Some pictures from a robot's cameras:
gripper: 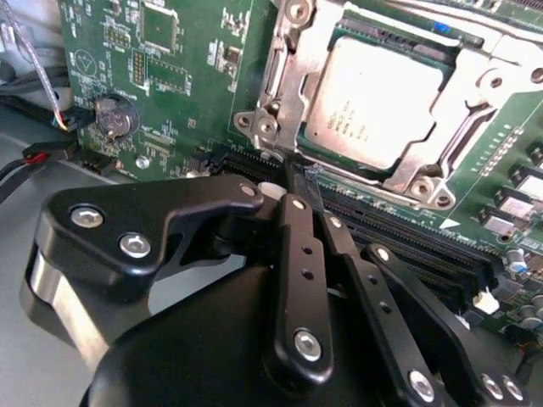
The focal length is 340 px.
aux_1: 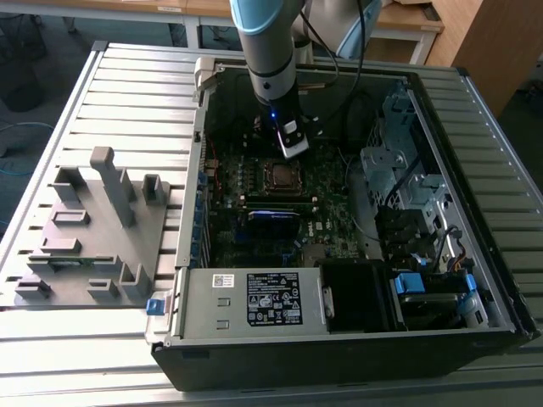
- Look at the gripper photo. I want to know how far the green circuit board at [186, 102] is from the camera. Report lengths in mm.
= 157
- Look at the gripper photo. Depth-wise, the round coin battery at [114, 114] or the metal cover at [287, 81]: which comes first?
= metal cover
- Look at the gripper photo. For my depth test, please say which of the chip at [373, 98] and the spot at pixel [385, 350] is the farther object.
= chip at [373, 98]
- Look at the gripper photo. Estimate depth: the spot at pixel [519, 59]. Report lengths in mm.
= 106
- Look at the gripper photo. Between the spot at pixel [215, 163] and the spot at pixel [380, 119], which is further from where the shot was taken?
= spot at pixel [215, 163]
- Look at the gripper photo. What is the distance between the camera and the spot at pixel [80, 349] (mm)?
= 66
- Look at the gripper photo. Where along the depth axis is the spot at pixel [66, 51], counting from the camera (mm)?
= 162
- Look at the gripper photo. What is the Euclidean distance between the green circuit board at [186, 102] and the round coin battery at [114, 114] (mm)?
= 40
